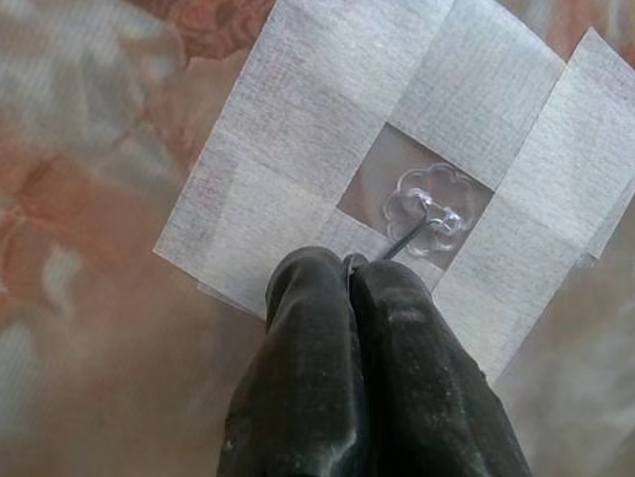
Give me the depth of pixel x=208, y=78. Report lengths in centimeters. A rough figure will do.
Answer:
11
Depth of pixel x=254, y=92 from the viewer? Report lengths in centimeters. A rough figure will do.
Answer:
11
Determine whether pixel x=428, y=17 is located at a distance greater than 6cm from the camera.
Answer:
Yes
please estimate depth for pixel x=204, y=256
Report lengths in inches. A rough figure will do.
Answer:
5
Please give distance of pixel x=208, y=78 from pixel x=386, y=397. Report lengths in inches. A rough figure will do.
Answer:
3
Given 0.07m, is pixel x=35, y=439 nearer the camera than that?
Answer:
No
